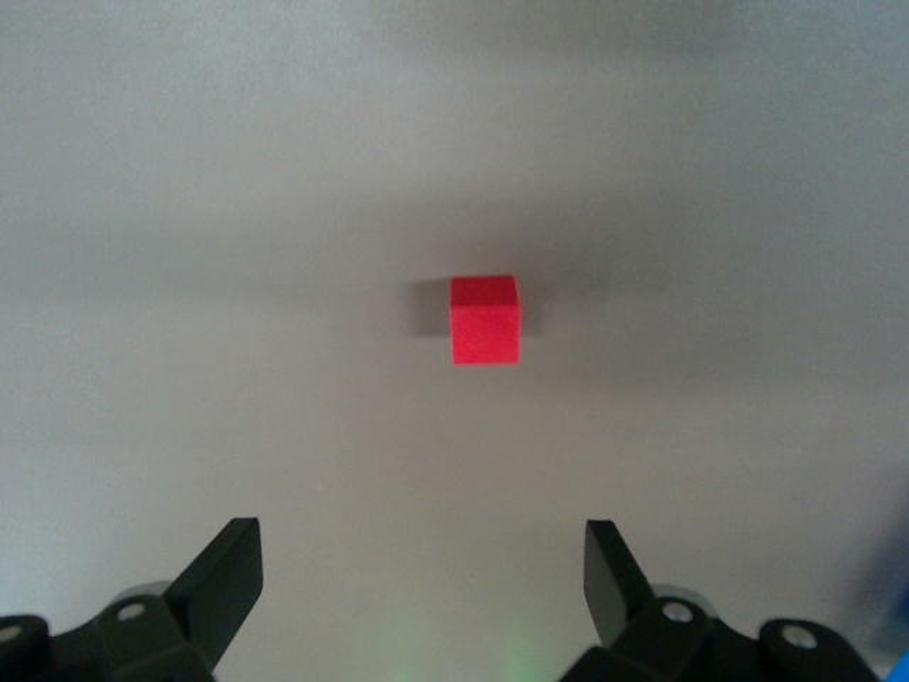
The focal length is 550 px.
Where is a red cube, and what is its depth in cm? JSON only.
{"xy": [485, 301], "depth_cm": 27.4}
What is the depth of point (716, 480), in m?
0.38
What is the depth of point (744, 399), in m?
0.34
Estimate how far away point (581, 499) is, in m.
0.39
